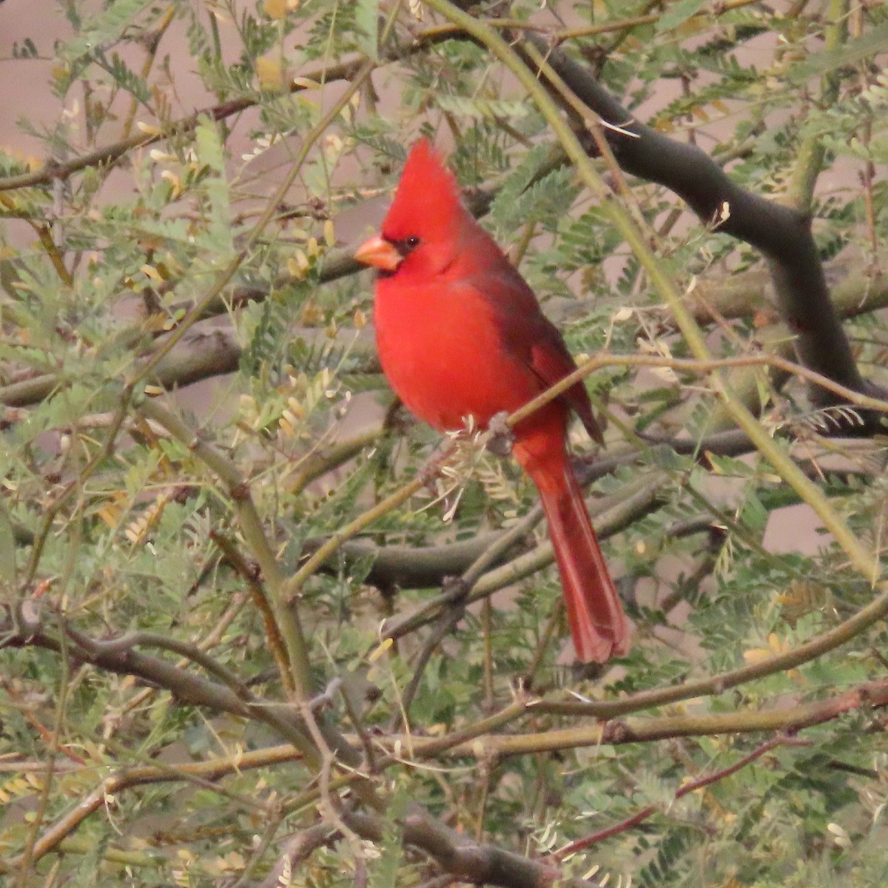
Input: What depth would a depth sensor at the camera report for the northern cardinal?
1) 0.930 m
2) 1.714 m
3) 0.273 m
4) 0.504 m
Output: 1) 0.930 m
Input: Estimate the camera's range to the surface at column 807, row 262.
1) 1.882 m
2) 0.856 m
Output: 2) 0.856 m
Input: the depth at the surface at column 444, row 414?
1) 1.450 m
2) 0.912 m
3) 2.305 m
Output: 2) 0.912 m
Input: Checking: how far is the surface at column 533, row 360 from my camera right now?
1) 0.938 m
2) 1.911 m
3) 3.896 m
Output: 1) 0.938 m
